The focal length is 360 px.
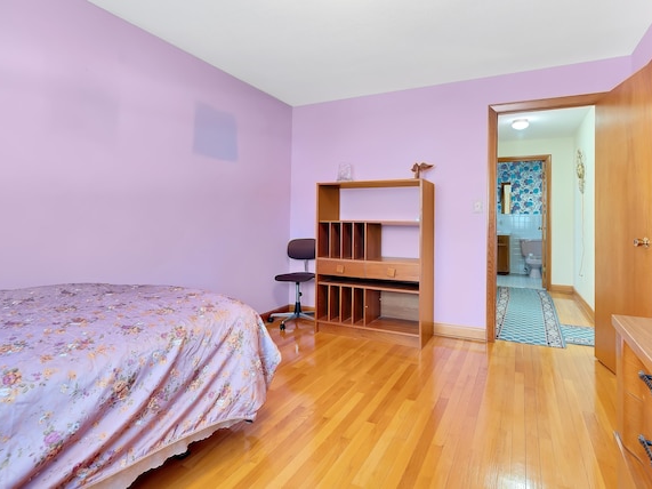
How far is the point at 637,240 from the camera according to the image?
211 centimetres

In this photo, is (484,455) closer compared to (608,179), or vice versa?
(484,455)

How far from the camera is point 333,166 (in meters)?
3.86

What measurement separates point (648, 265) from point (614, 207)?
22.5 inches

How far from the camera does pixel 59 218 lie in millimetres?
2121

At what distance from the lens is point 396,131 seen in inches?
139

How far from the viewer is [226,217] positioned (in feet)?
10.6

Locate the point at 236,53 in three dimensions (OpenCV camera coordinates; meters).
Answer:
(-0.69, -1.49, 2.84)

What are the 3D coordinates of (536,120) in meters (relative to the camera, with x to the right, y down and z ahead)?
(2.57, -1.52, 4.42)

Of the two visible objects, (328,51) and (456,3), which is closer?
(456,3)

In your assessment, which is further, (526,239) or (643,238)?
(526,239)

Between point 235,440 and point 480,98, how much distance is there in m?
3.18

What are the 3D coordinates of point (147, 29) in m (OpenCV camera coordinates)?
(-1.22, -1.47, 2.52)

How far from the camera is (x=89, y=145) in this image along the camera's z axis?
2.24 m

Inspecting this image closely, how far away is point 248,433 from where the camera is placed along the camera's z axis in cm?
180

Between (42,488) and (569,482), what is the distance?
71.0 inches

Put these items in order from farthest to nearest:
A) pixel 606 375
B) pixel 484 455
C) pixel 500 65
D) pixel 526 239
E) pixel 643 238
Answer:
pixel 526 239 > pixel 500 65 > pixel 606 375 > pixel 643 238 > pixel 484 455

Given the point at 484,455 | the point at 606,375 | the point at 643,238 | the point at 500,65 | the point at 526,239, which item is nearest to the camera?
the point at 484,455

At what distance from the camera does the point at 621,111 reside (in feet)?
7.79

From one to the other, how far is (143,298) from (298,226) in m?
2.47

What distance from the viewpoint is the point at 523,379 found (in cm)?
240

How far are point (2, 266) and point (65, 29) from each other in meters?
1.37

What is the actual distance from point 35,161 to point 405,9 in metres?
2.29
